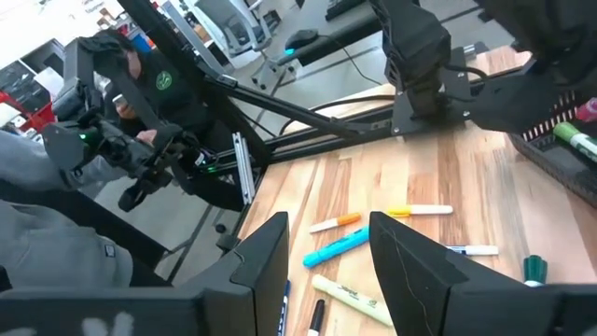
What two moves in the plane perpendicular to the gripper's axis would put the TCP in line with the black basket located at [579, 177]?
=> 26.6 centimetres right, then 5.6 centimetres down.
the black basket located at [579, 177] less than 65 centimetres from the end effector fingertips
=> Yes.
